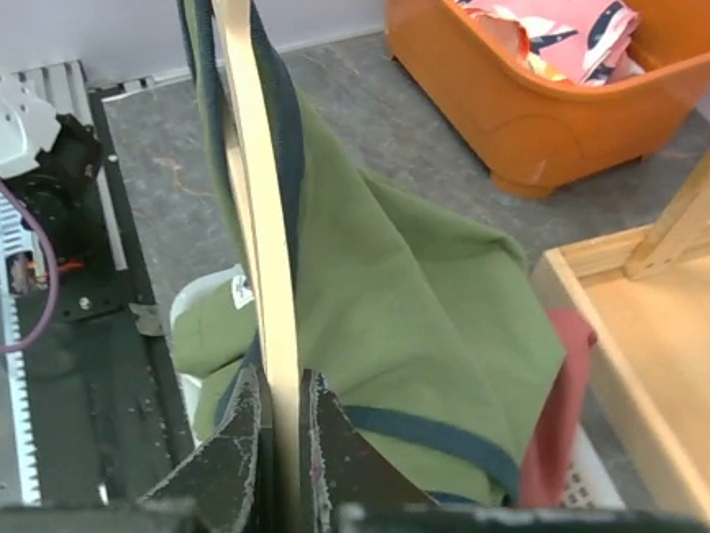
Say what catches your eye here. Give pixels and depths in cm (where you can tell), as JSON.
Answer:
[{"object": "hanger", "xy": [256, 199]}, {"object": "glossy orange bin", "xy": [550, 138], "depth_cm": 65.5}]

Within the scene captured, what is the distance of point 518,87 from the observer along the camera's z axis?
620 mm

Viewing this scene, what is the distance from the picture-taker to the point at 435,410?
1.205 ft

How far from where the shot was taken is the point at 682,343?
63.9 centimetres

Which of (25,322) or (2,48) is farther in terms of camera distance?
(2,48)

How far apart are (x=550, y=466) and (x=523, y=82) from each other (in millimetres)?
348

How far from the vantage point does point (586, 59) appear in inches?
29.16

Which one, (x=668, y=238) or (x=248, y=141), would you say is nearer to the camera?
(x=248, y=141)

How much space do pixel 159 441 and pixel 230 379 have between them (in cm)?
17.8

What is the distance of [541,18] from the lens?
773 mm

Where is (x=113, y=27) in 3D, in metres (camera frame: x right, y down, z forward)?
(-0.313, -0.310, 0.819)

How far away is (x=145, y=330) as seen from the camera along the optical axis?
2.020 ft

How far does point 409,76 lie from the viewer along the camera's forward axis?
85.8cm

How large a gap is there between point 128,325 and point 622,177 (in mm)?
575

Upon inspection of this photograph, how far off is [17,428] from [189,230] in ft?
0.87

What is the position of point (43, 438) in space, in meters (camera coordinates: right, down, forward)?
(-0.277, 0.153, 0.540)

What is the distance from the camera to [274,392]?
0.13 meters

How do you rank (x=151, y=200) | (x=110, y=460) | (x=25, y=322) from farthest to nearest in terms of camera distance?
(x=151, y=200), (x=25, y=322), (x=110, y=460)
